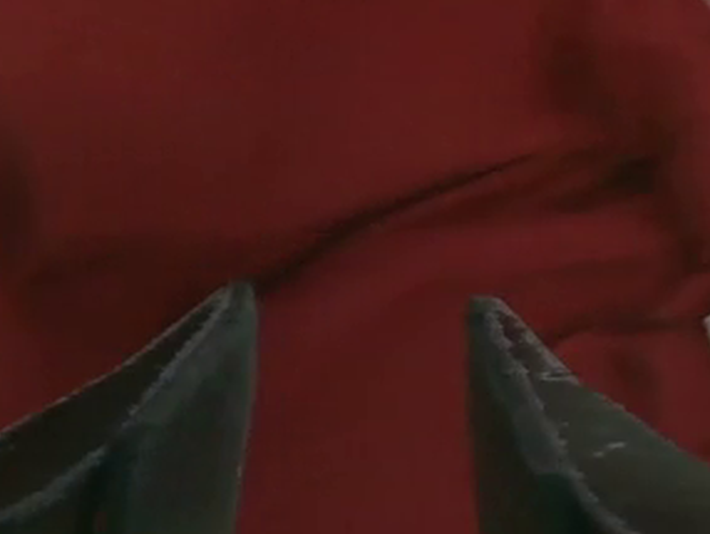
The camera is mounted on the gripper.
**Question:** Which sits further from the lens, pixel (604, 80) or pixel (356, 140)?
**Answer:** pixel (604, 80)

**Question:** Straight-line distance, pixel (43, 532) to pixel (428, 259)? A rough figure will do.
**Answer:** 289 millimetres

**Question:** Can you tell how far pixel (284, 425) is from the camera? A rough figure will do.
**Answer:** 331 millimetres

**Question:** How far away from the viewer does pixel (43, 532) sit? A rough figure will do.
**Answer:** 67 millimetres

**Question:** Report the depth value at pixel (93, 60). A rough figure will do.
**Answer:** 276 millimetres

